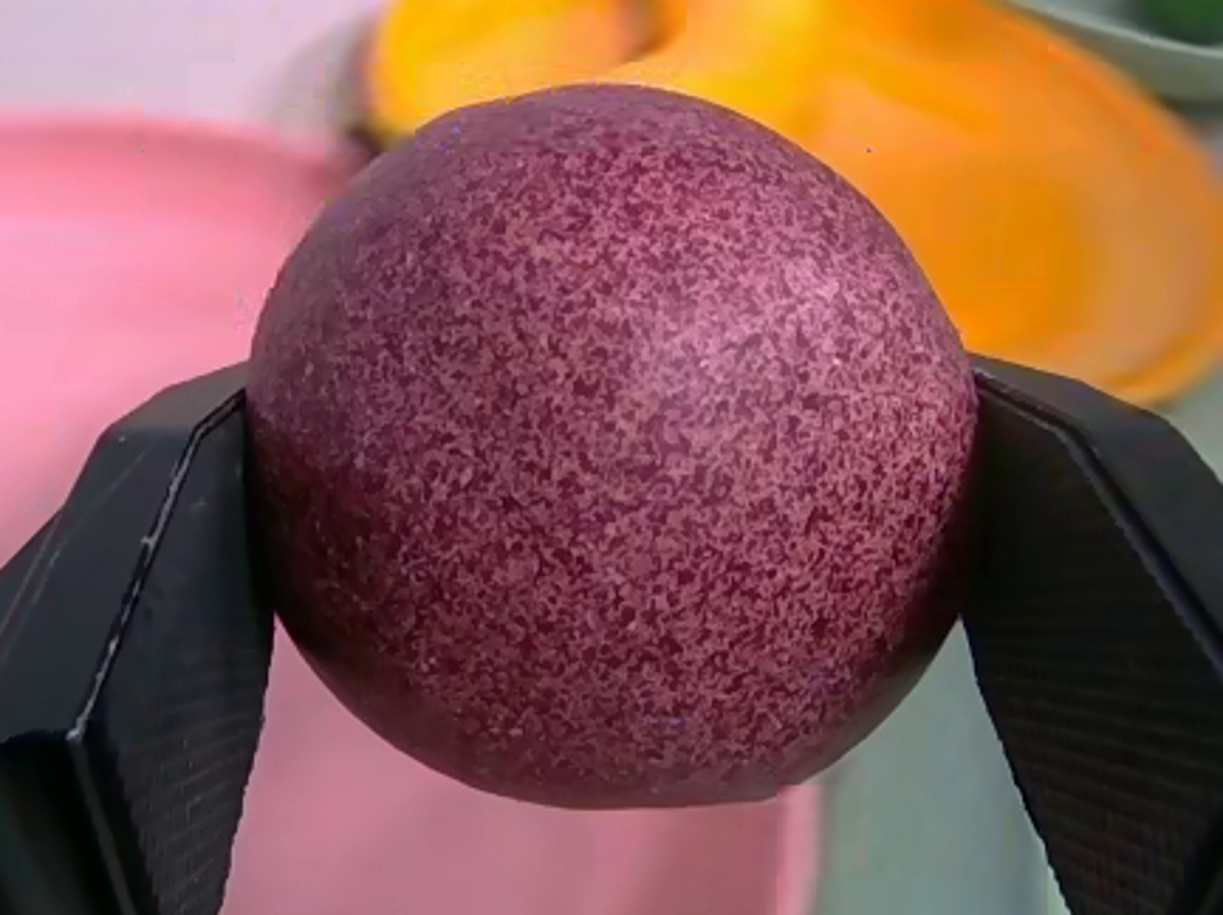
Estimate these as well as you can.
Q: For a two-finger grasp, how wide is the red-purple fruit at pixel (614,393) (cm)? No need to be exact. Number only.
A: 6
